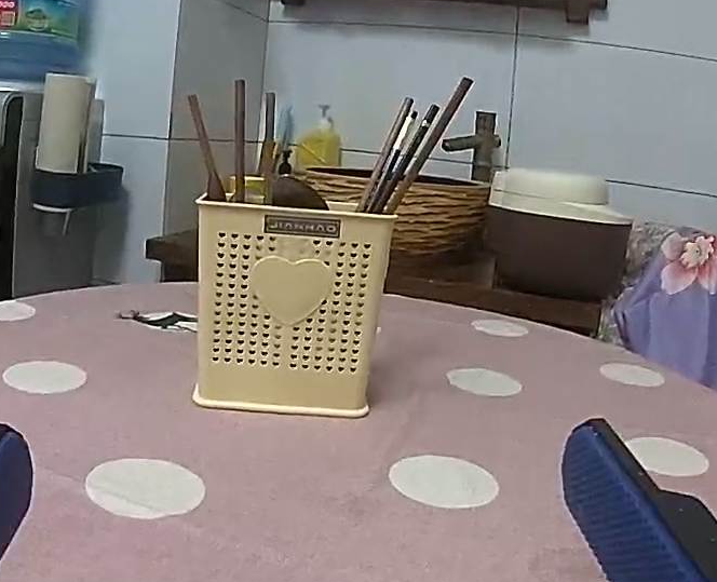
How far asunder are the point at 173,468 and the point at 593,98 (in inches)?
49.27

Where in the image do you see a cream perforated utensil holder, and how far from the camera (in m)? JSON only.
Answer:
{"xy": [292, 314], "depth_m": 0.473}

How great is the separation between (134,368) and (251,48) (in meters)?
1.088

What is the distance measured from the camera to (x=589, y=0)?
4.109ft

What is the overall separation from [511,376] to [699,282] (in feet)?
1.534

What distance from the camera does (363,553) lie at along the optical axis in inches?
12.81

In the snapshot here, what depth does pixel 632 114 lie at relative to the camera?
1.324 metres

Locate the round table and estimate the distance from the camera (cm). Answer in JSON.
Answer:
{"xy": [186, 578], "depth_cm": 28.6}

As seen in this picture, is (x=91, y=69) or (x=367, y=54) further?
(x=367, y=54)

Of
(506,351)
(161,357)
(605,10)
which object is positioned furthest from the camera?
(605,10)

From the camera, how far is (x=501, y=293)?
3.287ft

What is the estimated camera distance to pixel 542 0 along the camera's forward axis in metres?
1.262

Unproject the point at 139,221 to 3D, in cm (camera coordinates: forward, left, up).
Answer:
(122.8, 42.0, 13.1)

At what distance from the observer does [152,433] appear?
1.404 feet

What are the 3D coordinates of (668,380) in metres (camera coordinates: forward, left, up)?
(0.634, -0.323, -0.097)

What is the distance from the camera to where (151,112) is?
1.178 metres

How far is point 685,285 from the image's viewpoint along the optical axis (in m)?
0.912

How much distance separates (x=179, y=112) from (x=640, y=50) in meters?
0.983

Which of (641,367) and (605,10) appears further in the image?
(605,10)
